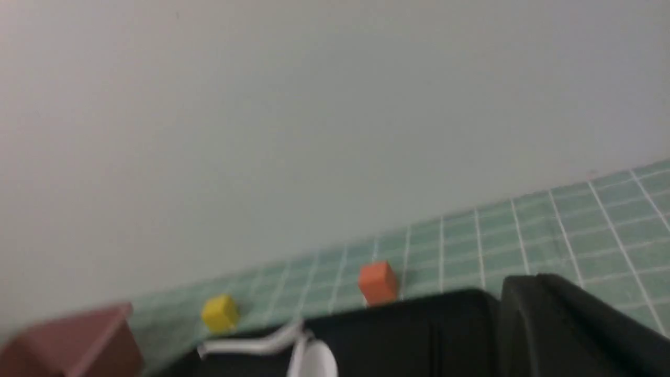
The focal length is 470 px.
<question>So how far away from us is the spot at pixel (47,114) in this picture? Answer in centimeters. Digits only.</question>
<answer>63.2</answer>
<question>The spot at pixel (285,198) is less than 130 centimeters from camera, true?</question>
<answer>yes</answer>
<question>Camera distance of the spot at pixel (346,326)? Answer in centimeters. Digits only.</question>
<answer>50.6</answer>
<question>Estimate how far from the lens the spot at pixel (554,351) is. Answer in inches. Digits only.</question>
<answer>3.3</answer>
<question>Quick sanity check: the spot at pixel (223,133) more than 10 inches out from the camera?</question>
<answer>yes</answer>
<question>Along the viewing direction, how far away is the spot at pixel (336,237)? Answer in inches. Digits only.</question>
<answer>26.1</answer>
